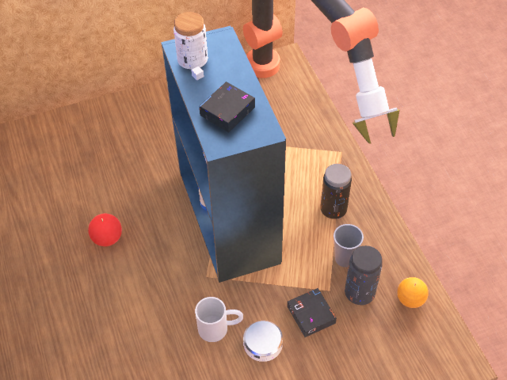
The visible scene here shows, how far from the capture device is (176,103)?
5.781ft

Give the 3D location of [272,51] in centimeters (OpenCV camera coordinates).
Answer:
(5.1, -38.1, 214.3)

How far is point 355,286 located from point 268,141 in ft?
1.395

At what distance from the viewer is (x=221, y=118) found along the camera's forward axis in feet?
4.768

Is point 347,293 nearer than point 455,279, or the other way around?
point 347,293

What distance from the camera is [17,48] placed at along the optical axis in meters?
1.974

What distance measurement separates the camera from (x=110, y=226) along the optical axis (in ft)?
5.915

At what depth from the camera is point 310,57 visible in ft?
10.388

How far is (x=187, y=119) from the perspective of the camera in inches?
70.16

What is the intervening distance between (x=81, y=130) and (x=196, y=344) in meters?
0.704

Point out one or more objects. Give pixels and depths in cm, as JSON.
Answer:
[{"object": "mug", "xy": [211, 314], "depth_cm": 172.9}, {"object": "jar", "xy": [363, 275], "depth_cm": 164.3}]

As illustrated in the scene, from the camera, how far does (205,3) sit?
2.085 meters

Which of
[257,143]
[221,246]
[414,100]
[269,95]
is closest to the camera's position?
[257,143]

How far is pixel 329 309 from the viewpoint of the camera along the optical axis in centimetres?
171.4

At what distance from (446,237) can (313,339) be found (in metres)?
1.088

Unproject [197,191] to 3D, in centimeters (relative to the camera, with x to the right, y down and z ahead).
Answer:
(-13.9, 0.3, 193.3)

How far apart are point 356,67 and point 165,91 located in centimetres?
60.7

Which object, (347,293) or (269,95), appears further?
(269,95)
